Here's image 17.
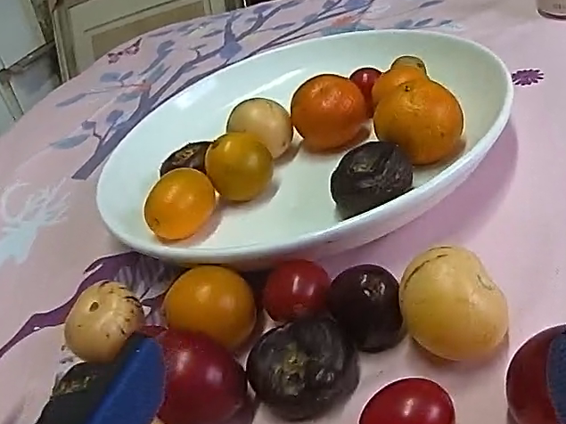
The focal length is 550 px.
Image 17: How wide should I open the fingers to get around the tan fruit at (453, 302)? 0.038 meters
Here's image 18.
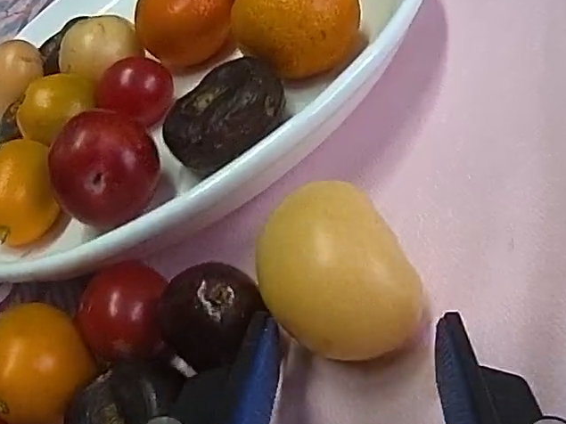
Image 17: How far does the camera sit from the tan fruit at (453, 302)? Depth: 0.180 meters.
